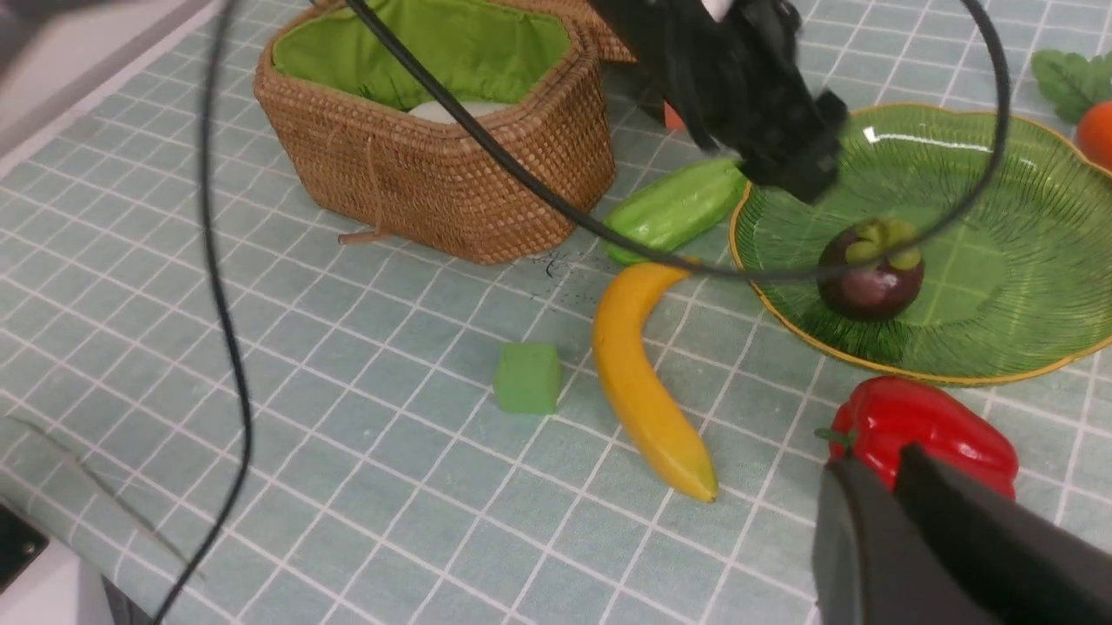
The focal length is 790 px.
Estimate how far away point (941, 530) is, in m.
0.091
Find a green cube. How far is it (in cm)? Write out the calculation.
Pixel: (531, 370)
Edge pixels: (527, 343), (527, 413)
Apparent size = 413 - 343 = 70 px
Actual size ≈ 4.6 cm
Distance = focal length × actual size / apparent size = 790 × 4.6 / 70 = 51.9 cm
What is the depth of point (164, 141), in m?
0.813
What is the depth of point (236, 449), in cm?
54.4
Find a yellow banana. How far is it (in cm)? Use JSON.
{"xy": [662, 432], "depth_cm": 45.9}
